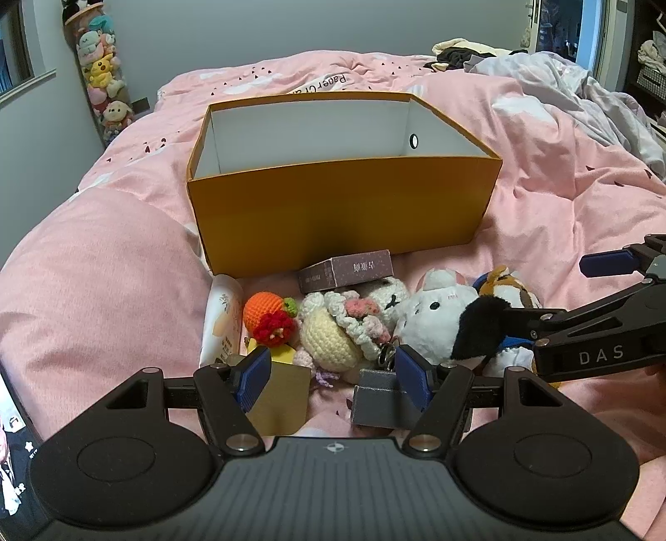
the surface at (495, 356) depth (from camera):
0.20 m
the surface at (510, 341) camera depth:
0.20 m
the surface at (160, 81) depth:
1.45 m
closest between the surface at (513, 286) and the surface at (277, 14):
the surface at (513, 286)
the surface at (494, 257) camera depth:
0.31 m
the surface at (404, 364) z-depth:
0.12 m
